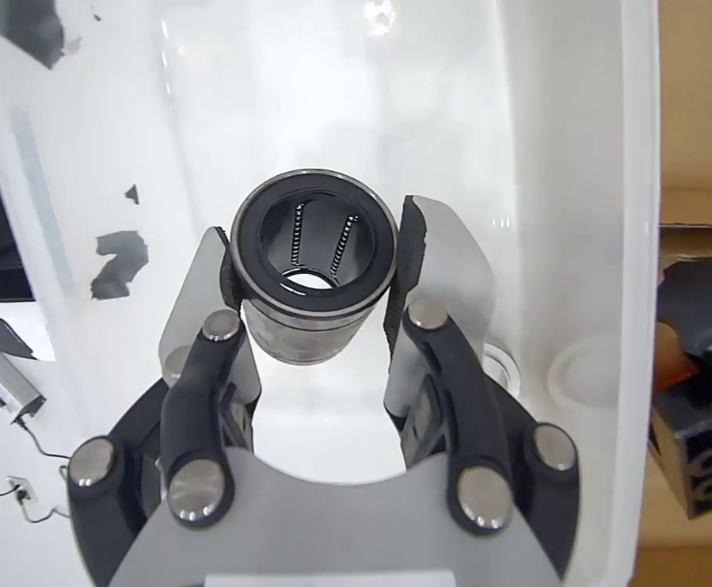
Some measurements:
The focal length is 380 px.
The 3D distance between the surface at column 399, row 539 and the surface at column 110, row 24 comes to 8.9 inches.
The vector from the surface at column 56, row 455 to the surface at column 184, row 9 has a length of 63.1 inches.
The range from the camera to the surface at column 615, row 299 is 4.1 inches.
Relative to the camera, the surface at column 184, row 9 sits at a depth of 6.8 inches.
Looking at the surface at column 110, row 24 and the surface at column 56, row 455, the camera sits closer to the surface at column 110, row 24.
